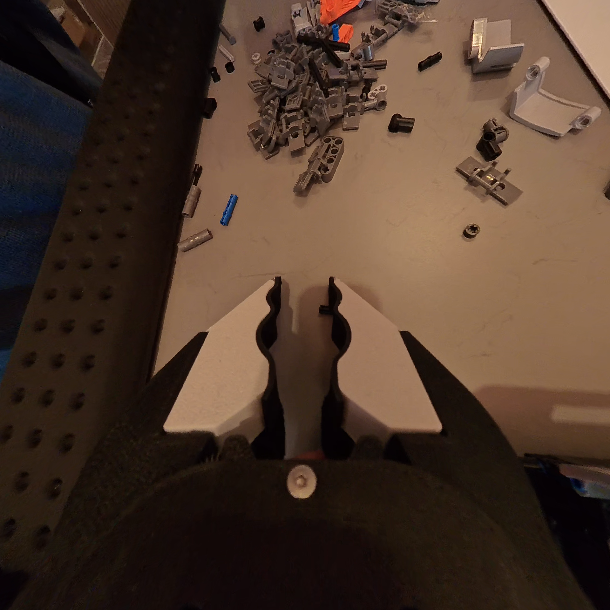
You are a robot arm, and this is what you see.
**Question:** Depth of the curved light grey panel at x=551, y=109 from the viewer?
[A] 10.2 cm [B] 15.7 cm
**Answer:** B

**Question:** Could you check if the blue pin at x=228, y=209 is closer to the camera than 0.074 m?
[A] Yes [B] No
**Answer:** B

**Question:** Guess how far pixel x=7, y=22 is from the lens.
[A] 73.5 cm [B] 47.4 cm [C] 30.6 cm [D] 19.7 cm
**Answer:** D

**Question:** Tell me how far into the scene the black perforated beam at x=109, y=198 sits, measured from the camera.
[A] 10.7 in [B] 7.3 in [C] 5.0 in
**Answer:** B

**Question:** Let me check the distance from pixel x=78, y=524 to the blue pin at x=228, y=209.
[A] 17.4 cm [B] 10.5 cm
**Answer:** A

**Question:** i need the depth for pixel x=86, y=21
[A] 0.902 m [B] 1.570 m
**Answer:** B

